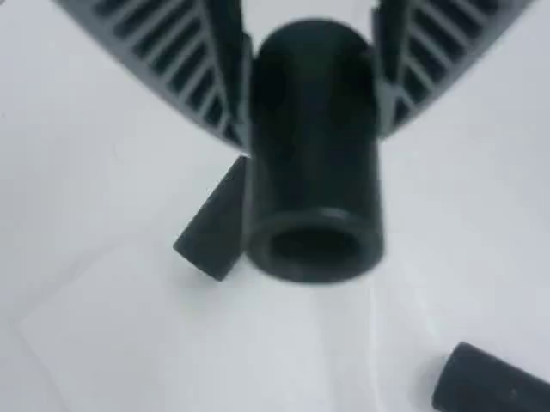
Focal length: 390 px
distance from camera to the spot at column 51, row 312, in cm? around 23.5 cm
